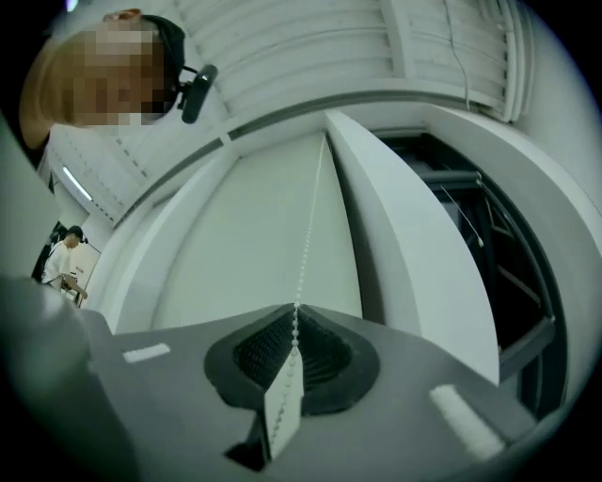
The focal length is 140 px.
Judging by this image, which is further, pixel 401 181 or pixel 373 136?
pixel 373 136

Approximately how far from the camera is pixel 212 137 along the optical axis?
100.0 cm

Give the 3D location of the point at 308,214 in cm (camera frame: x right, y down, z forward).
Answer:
(2.2, -7.2, 42.0)

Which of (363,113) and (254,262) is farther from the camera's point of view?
(363,113)

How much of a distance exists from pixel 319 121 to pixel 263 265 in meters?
1.05

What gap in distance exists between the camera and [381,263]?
20.0cm

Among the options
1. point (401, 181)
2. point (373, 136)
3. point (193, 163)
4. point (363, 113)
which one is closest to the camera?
point (401, 181)

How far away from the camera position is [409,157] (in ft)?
2.83

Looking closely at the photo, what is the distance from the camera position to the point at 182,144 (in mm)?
1112

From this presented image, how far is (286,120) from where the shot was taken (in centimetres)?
86.4

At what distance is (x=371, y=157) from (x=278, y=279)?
343 millimetres

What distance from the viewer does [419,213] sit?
0.16 meters

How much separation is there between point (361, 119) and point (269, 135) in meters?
0.70

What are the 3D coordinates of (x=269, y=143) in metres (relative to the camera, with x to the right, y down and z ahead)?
(-0.245, -0.743, 0.984)

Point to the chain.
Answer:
(295, 331)

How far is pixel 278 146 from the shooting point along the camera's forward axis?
0.94m

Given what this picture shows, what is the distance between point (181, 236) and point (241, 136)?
3.026ft

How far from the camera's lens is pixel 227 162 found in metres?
0.93
